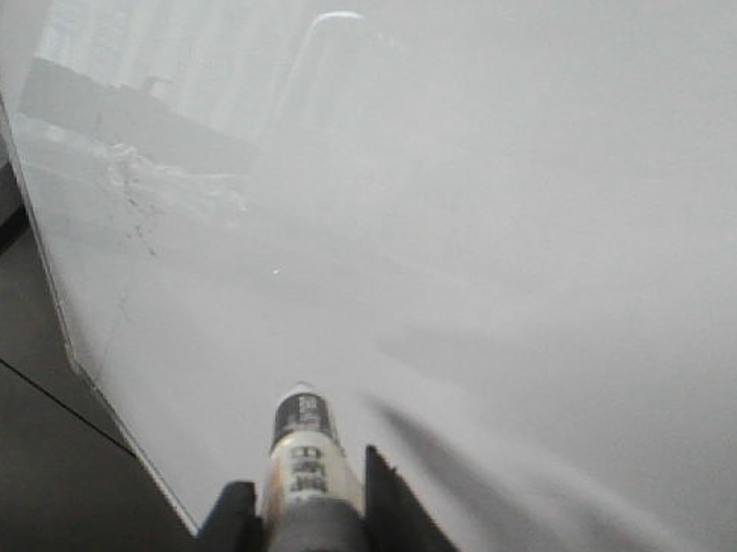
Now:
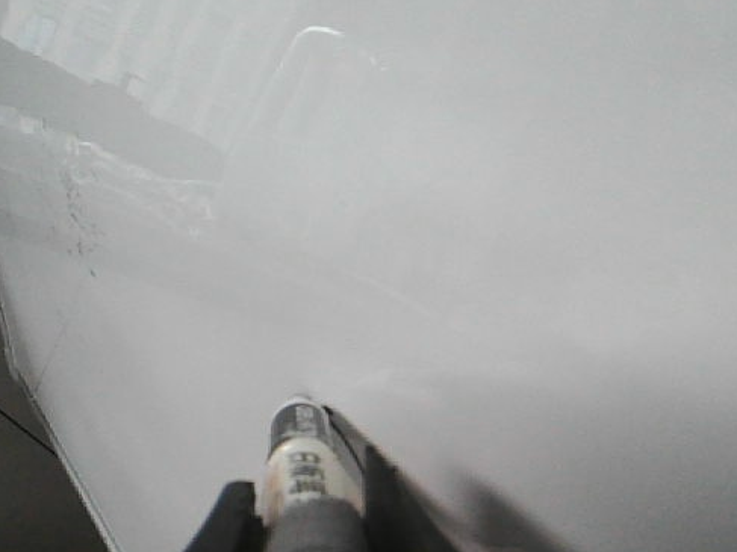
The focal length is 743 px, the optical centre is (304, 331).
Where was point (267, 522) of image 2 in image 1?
on the gripper
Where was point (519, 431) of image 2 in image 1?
[555, 313]
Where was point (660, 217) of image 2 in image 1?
[654, 102]
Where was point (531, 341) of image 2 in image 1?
[559, 230]
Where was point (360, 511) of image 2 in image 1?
on the gripper
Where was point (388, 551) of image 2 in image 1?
on the gripper
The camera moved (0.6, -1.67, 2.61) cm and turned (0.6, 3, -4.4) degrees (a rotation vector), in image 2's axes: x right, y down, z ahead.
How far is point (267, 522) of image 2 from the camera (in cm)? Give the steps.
Same point in image 1: it moves with the camera, so can't triangulate
Depth by eye ≈ 9.9 cm
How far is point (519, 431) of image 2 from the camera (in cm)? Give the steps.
Same point in image 1: (555, 313)
Lens distortion: small
With the camera's turn undone = (555, 313) rotated by (-0.6, -3, 4.4) degrees = (513, 339)
Parallax in y = 339 − 431 = -92 px
Pixels from centre = 339 − 331 = 8 px
Depth = (focal length × move down − pixels from centre × move ahead) ÷ parallax = (743 × (-1.67) − 8 × 2.61) ÷ (-92) = (-1240.81 − 20.88) ÷ (-92) = -1261.69 ÷ (-92) = 13.7 cm
